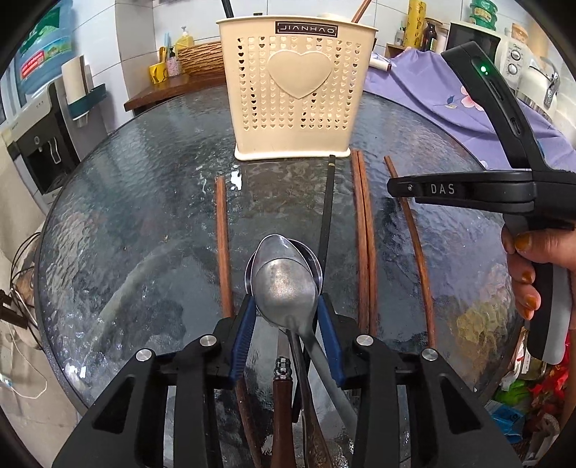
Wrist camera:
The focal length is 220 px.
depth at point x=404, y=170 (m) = 0.237
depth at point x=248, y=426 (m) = 0.087
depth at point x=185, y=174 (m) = 0.218
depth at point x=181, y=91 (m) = 0.588
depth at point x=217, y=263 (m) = 0.153
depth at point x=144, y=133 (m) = 0.306
